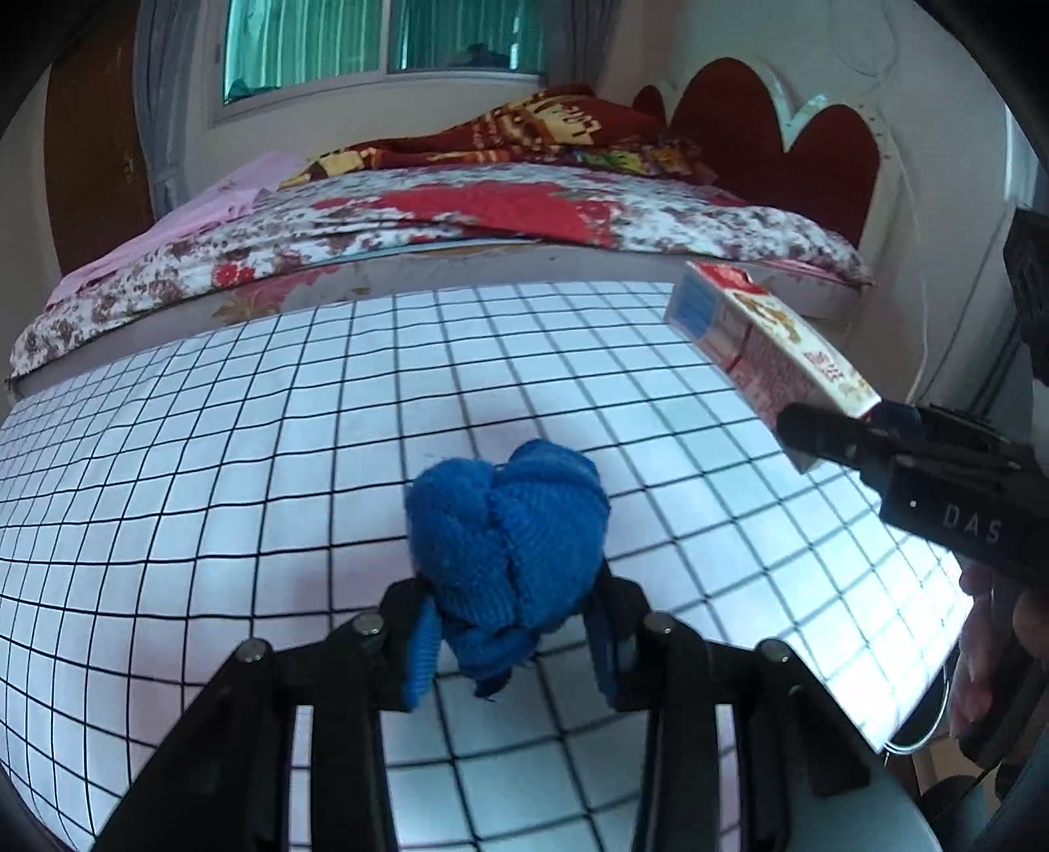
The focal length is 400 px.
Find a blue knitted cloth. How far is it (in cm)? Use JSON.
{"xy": [508, 542], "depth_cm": 8.1}
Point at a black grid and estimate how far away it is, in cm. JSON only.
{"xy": [205, 492], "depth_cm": 21.0}
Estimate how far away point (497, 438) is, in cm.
25.7
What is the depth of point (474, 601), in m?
0.083
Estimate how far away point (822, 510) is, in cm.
21.2
